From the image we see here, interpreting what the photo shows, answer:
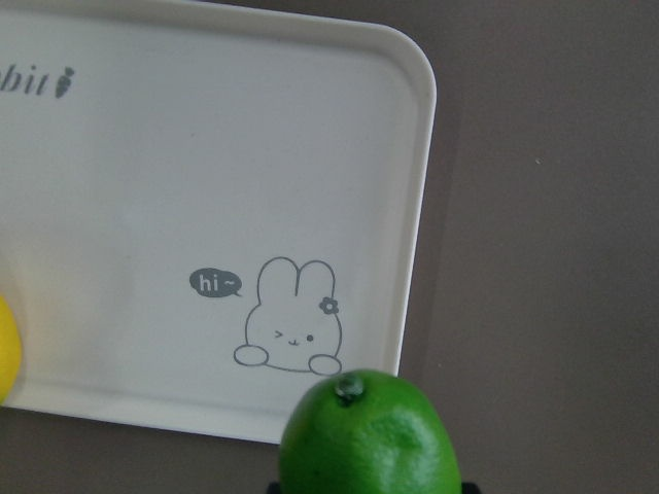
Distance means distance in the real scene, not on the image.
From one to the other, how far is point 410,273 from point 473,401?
83mm

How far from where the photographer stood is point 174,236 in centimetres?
25.4

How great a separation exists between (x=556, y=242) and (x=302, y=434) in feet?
0.613

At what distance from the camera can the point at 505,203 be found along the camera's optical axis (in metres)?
0.252

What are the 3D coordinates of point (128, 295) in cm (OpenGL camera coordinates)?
(-11.0, -2.7, -25.8)

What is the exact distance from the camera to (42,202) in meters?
0.254

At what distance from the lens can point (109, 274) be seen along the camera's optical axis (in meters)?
0.257

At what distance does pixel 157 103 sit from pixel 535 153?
200 mm

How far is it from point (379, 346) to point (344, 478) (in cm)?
14.2

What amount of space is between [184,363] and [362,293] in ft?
0.345

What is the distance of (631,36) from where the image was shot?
244 millimetres

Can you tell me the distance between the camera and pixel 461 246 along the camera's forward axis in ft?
0.835

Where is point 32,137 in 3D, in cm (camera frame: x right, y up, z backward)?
(-15.7, 5.7, -25.1)

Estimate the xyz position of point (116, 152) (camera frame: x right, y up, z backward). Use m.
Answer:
(-0.113, 0.049, -0.251)

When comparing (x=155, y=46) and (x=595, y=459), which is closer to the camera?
(x=155, y=46)

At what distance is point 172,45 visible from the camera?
0.245 meters

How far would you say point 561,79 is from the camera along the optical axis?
0.807 feet

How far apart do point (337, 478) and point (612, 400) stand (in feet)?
0.702

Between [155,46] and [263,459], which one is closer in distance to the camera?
[155,46]

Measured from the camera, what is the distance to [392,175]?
0.249 m
